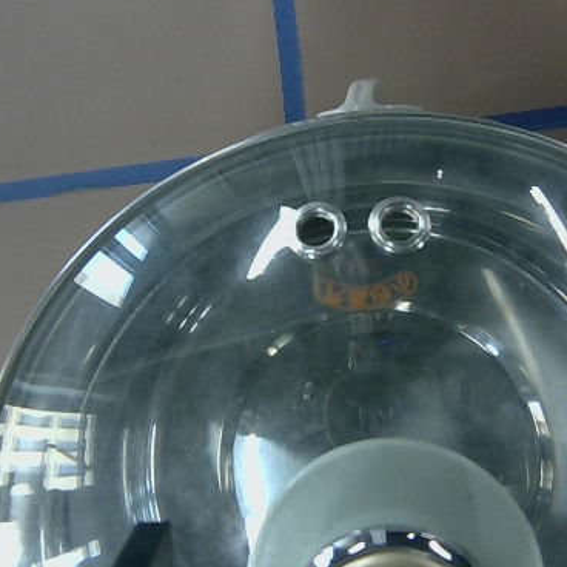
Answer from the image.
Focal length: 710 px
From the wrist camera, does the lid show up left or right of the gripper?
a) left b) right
a

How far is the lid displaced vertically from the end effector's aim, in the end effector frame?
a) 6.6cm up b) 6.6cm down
a

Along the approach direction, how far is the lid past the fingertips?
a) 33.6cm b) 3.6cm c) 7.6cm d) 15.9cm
c

